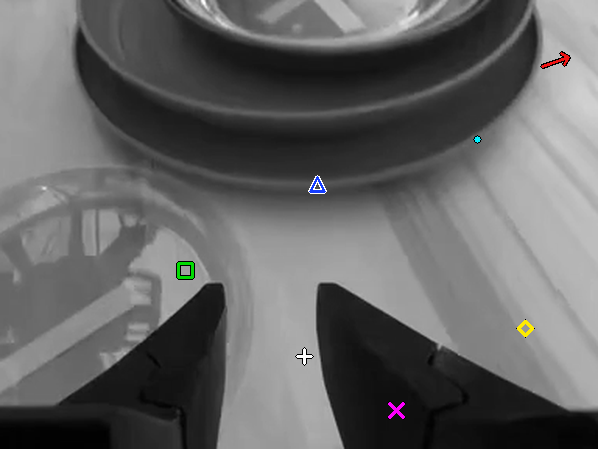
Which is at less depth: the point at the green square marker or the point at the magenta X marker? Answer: the point at the magenta X marker
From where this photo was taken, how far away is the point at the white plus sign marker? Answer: 199 mm
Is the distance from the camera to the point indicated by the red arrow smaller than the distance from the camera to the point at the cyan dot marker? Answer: no
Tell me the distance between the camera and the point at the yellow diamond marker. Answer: 210 mm
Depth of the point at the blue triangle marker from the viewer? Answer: 226 mm
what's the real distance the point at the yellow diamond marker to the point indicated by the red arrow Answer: 173 mm
